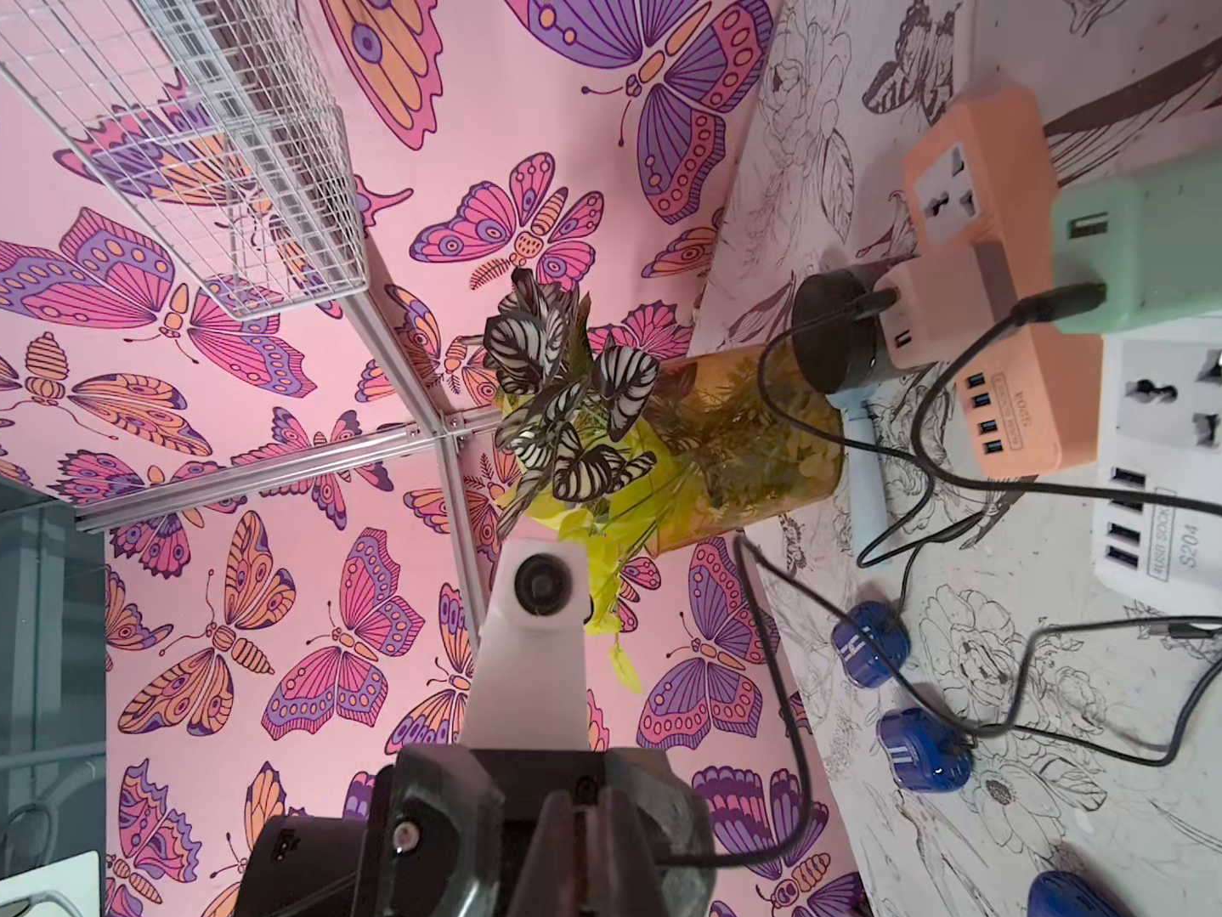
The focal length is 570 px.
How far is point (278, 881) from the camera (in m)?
0.219
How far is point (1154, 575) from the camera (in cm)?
21.5
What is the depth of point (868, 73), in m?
0.345
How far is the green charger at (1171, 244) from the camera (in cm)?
14.6
